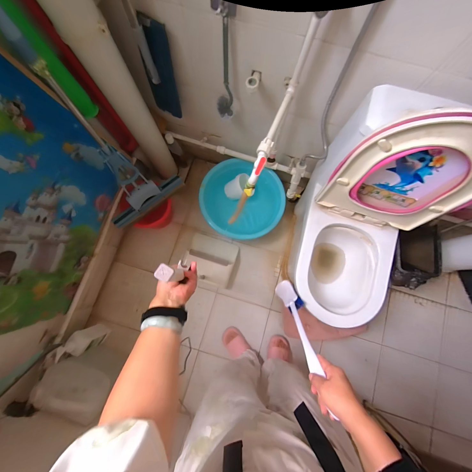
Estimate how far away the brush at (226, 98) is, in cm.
70.0
